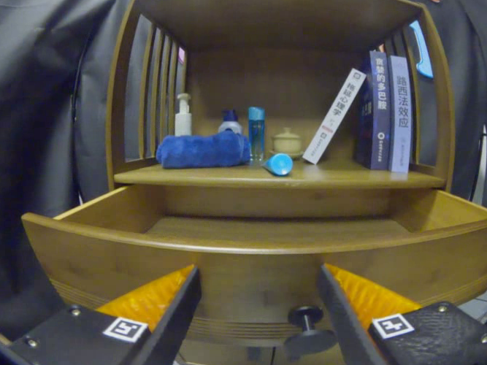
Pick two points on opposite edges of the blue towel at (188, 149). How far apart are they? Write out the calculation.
Actual size ≈ 16.7 cm
Opposite edges: (156, 151), (249, 147)
Size in pixels = √((249 − 156)² + (151 − 147)²) = 93 px
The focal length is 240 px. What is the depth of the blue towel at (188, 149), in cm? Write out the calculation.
Depth = focal length × actual size / size in pixels = 240 × 16.7 / 93 = 43.1 cm
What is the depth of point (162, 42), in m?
0.416
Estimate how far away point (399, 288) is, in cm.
15.8
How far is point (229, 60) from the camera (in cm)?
59.8
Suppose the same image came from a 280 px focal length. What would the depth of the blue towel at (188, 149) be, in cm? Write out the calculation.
Depth = focal length × actual size / size in pixels = 280 × 16.7 / 93 = 50.3 cm
